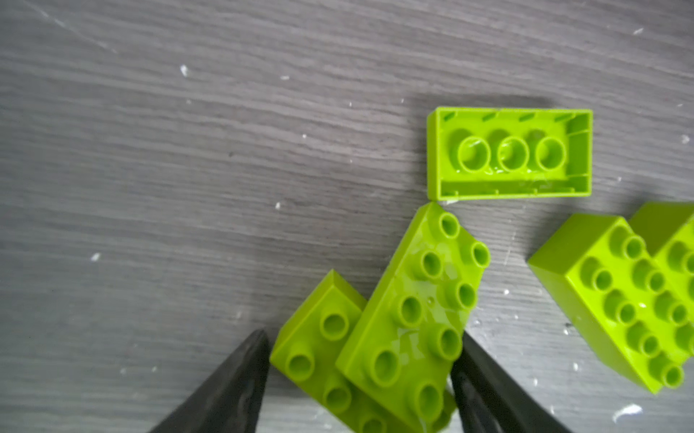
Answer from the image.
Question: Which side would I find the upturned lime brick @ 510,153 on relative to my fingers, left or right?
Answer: right

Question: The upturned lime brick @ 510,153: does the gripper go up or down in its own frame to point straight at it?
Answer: up

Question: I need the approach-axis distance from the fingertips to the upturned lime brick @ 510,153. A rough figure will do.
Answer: 0.03 meters

